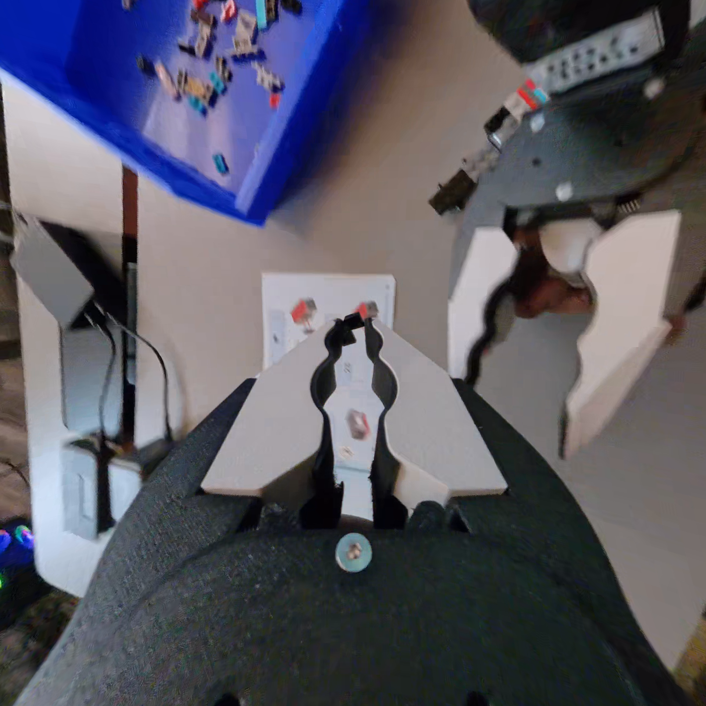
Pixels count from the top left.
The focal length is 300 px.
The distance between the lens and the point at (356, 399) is 27.9 cm.
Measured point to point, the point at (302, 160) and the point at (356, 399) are 22.0 cm apart.
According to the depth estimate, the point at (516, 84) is 21.6 cm from the camera.
